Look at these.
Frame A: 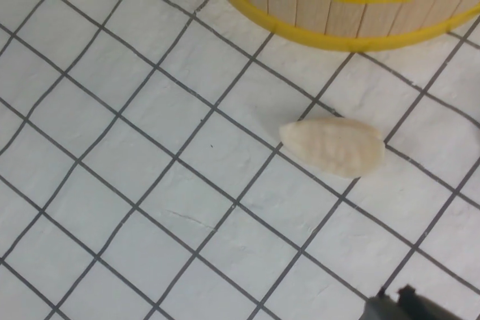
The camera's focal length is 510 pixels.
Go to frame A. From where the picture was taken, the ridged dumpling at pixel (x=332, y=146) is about 29 cm away.
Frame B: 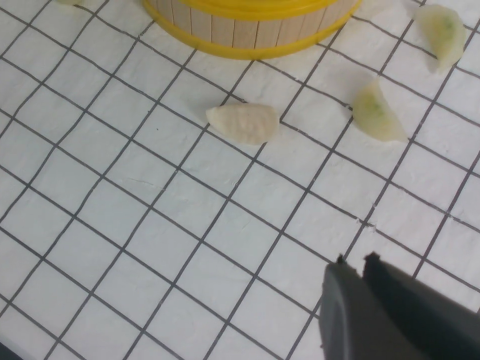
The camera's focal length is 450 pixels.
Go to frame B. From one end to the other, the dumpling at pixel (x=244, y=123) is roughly 6 cm.
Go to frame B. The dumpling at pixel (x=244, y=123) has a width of 3 cm.
